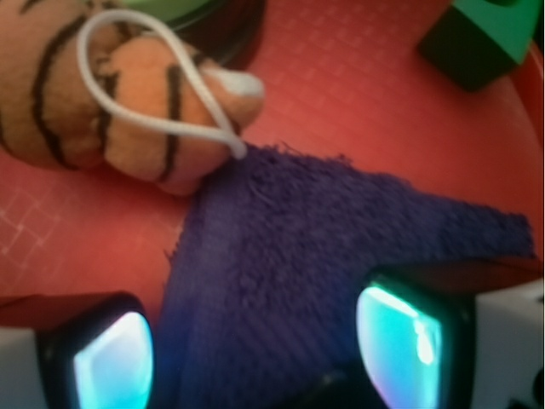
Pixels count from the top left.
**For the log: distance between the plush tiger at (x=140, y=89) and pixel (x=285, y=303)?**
Approx. 5.4 centimeters

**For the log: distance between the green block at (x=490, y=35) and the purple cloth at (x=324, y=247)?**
Approx. 8.8 centimeters

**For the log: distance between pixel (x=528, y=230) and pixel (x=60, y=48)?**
Approx. 12.6 centimeters

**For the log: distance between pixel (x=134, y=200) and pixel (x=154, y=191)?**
Approx. 0.7 centimeters

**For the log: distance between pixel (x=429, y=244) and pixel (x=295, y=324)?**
Approx. 4.2 centimeters

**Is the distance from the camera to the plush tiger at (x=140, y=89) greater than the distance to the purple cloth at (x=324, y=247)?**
No

